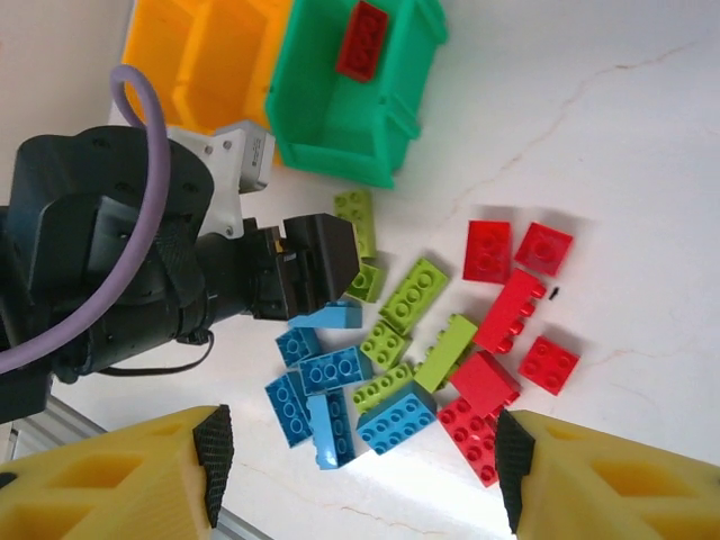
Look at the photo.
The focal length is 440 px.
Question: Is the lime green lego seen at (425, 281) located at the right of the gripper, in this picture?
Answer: Yes

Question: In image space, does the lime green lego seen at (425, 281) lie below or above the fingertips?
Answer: In the picture, the lime green lego seen at (425, 281) is above the fingertips.

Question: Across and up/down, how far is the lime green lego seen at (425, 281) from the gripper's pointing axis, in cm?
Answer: It's 5.4 centimetres right and 10.6 centimetres down.

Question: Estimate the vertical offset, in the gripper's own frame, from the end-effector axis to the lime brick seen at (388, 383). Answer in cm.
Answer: It's 18.4 centimetres down.

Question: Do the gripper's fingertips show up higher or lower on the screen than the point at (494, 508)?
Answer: In the frame, the gripper's fingertips appear higher than the point at (494, 508).

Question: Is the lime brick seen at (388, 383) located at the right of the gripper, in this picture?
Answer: Yes

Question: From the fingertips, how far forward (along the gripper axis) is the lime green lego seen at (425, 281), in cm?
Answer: 26.4 centimetres in the pointing direction.

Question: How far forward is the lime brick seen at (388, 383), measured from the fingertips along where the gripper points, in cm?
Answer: 22.5 centimetres ahead.

